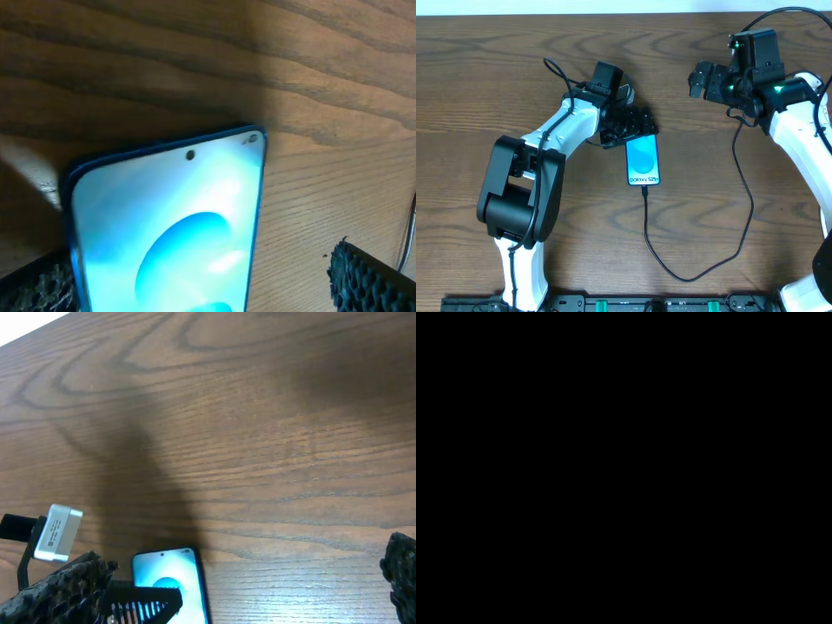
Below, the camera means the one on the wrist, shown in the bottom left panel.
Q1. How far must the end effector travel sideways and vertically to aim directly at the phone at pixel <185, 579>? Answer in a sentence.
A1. The lateral and vertical move bringing the gripper in line with the phone at pixel <185, 579> is 4.8 centimeters to the left and 14.7 centimeters down.

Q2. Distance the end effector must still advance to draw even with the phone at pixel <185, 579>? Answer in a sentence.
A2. Looking down the gripper's axis, the fingertips are behind the phone at pixel <185, 579> by 13.6 centimeters.

